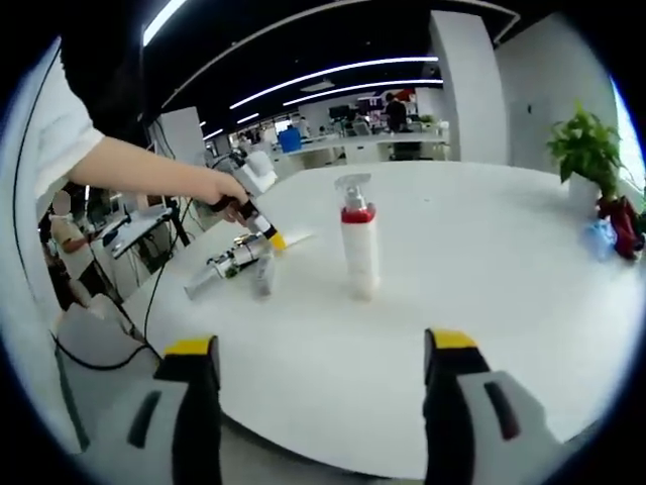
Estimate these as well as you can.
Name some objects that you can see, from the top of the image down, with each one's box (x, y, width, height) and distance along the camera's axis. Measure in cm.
- computer monitor: [357, 97, 27, 18]; 407.1 cm
- computer monitor: [329, 105, 22, 14]; 458.6 cm
- gray plastic object: [335, 173, 36, 37]; 22.6 cm
- gray plastic object: [254, 251, 22, 46]; 36.1 cm
- gray plastic object: [185, 257, 47, 43]; 39.1 cm

